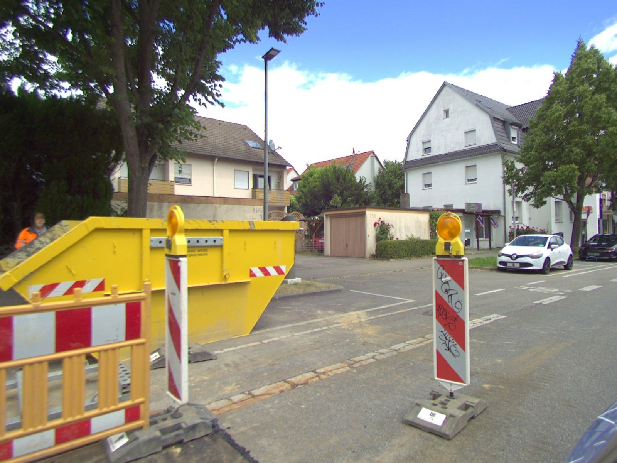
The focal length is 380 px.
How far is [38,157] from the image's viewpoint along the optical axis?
9.58 metres

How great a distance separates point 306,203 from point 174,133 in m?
24.5

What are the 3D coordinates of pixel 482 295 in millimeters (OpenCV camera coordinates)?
(4105, 1448, 9100)

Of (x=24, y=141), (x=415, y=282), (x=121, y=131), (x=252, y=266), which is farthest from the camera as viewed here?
(x=415, y=282)

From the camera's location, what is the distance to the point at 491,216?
29637 mm

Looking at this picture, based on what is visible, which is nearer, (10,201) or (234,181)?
(10,201)

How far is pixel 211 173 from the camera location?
2506 centimetres

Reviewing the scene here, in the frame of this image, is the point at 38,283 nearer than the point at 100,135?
Yes

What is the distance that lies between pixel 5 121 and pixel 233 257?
6.71 m

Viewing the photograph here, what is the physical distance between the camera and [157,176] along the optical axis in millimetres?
23580

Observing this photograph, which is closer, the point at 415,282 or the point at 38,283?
the point at 38,283

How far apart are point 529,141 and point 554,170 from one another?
3.86 m

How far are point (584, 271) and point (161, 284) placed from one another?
15.6 m

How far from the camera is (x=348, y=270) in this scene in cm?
1426

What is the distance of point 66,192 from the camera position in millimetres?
9572

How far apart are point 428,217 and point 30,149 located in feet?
64.0

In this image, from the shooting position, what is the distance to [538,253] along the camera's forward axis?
46.8ft

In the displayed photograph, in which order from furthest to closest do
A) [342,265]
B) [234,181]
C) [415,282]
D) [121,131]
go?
[234,181] → [342,265] → [415,282] → [121,131]

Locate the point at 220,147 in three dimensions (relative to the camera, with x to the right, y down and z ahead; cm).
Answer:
(-604, -551, 2614)

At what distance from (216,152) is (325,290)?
18.1 meters

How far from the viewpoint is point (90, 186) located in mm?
9658

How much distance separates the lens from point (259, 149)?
29.2m

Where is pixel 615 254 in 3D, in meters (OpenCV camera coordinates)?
(15.82, 1.14, 19.97)
